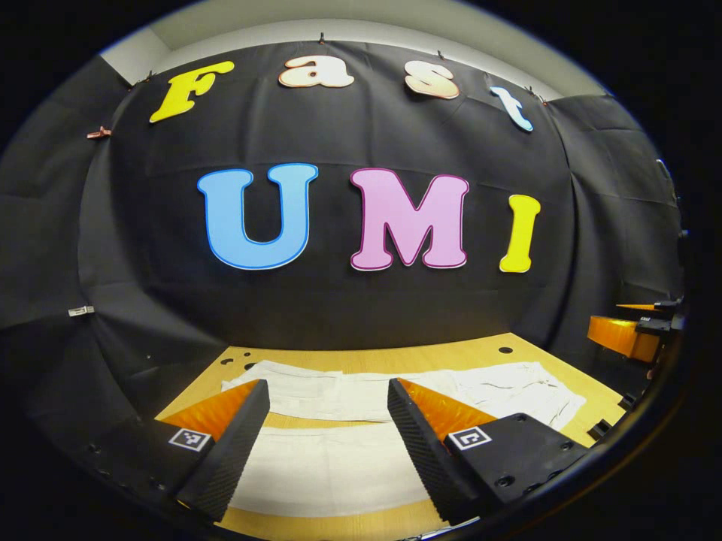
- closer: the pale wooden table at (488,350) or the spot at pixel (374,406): spot at pixel (374,406)
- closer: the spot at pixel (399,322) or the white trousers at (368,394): white trousers at (368,394)
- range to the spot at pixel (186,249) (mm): 559
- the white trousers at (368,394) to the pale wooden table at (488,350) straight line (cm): 48
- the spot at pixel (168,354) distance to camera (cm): 59
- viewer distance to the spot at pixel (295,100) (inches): 20
